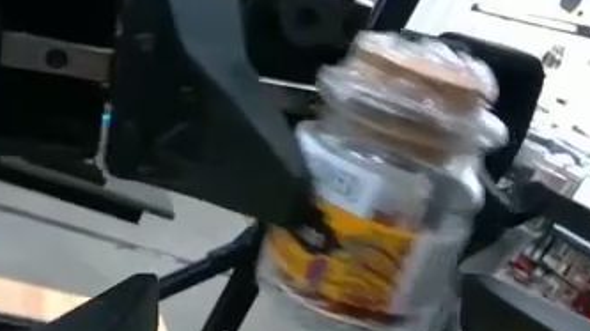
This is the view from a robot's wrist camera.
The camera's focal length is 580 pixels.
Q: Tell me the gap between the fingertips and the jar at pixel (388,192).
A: 0.024m
